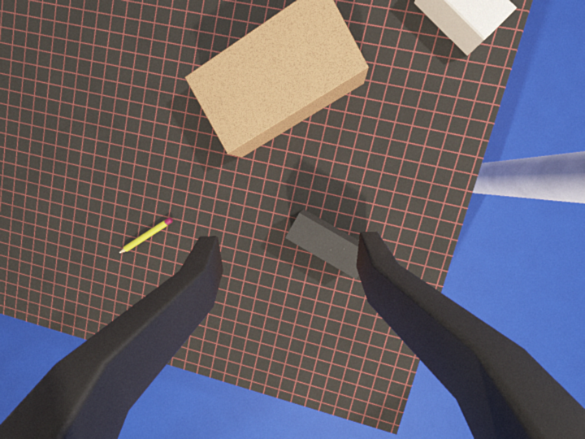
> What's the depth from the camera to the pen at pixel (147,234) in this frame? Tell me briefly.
Roughly 42.9 centimetres.
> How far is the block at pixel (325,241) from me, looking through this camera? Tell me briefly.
Looks like 35.4 centimetres.
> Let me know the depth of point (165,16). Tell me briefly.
Its depth is about 39.6 centimetres.
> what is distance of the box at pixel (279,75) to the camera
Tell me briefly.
Roughly 33.2 centimetres from the viewpoint.
